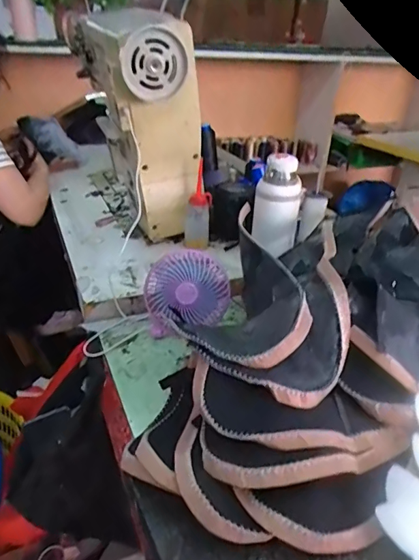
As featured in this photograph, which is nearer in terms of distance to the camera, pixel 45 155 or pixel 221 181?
pixel 221 181

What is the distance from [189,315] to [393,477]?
376 millimetres

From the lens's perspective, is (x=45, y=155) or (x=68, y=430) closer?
(x=68, y=430)

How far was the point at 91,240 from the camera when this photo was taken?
951 mm

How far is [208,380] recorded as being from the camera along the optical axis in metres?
0.495

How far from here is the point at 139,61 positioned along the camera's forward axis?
748 millimetres

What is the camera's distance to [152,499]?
1.406ft

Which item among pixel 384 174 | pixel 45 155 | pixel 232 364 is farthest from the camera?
pixel 384 174

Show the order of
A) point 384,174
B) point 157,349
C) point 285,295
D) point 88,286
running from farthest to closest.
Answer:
point 384,174
point 88,286
point 157,349
point 285,295

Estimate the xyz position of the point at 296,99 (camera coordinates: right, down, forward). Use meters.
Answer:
(0.433, -0.900, 2.236)

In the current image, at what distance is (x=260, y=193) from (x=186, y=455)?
511 mm

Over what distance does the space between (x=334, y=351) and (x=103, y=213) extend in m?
0.730

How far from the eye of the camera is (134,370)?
2.105 feet

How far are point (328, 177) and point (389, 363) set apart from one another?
2018 mm

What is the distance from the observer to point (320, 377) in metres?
0.485

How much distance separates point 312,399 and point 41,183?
1.019m

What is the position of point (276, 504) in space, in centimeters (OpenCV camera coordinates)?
(6.2, 20.4, 40.8)

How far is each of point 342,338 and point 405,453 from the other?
0.432 ft

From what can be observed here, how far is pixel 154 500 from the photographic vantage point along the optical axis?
1.401 feet

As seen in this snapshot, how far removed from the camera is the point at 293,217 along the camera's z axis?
0.823 metres

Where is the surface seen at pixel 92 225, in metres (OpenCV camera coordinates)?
(-0.264, -0.123, 1.012)

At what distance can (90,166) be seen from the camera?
1395mm

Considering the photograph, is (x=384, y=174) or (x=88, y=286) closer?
(x=88, y=286)
